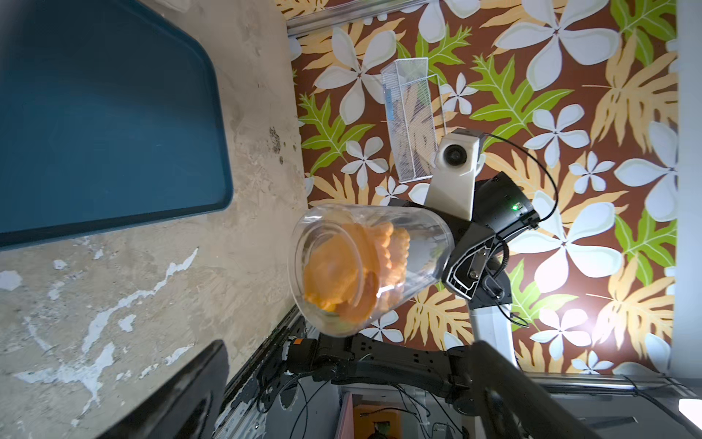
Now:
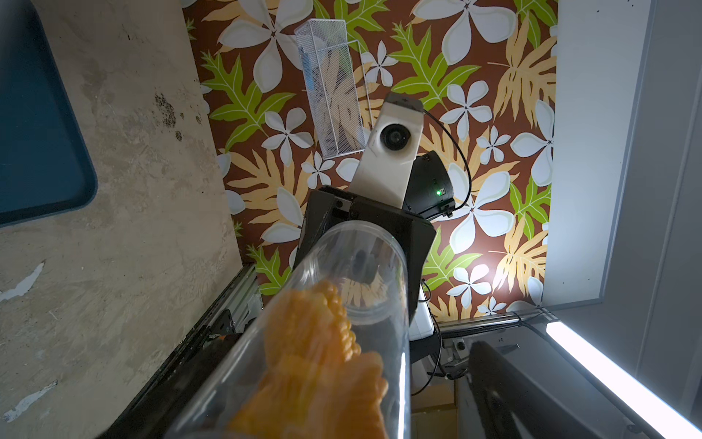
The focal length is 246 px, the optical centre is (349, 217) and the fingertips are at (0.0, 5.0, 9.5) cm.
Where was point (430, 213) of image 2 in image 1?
[508, 231]
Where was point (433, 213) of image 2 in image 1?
[512, 231]
